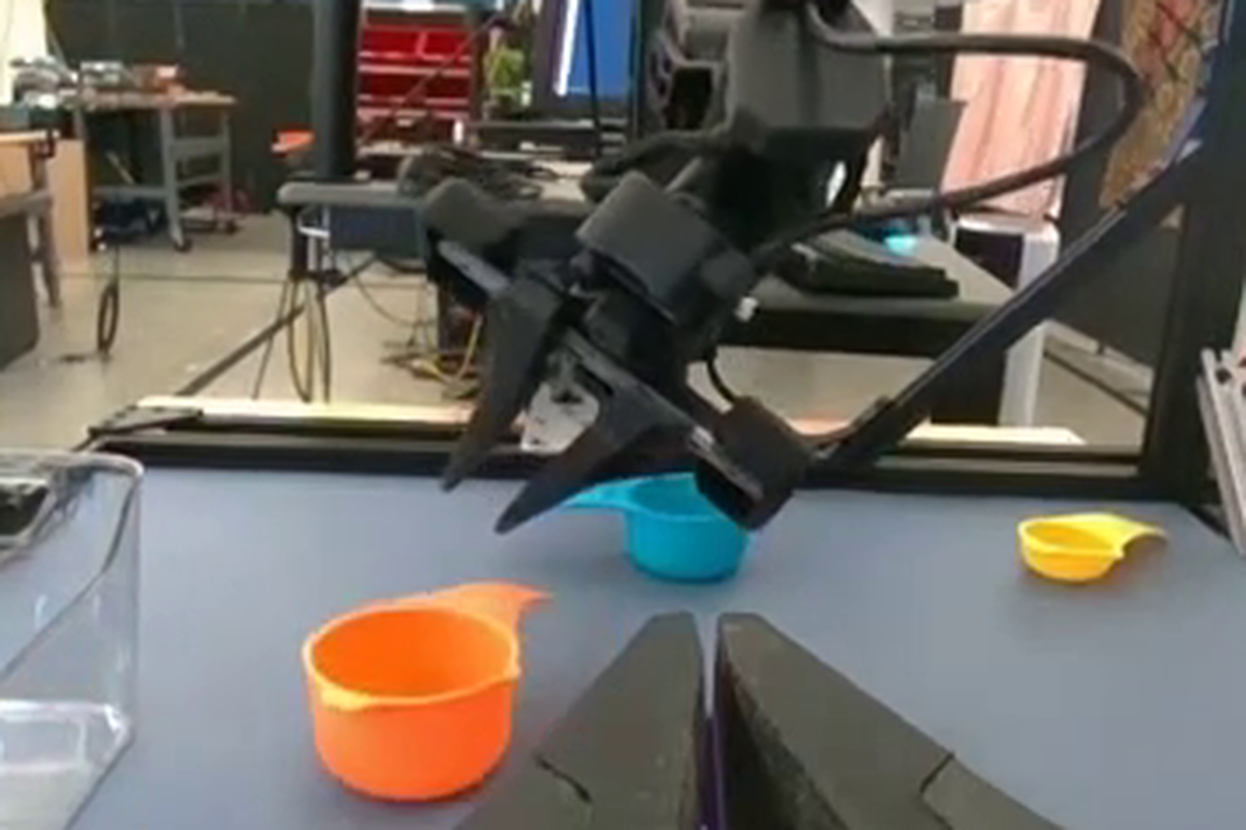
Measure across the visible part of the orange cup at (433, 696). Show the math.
Physical size ≈ 7.4 cm
Opposite edges: (419, 595), (447, 796)
Size in the image = √((447 - 419)² + (796 - 595)²) = 203 px
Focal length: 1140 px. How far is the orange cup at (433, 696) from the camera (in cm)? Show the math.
Distance = focal length × physical size / size in the image = 1140 × 7.4 / 203 = 41.6 cm
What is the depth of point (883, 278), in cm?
116.9
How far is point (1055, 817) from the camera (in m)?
0.413
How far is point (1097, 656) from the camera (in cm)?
54.3
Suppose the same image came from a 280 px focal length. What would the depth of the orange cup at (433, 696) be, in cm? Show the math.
Distance = focal length × physical size / size in the image = 280 × 7.4 / 203 = 10.2 cm
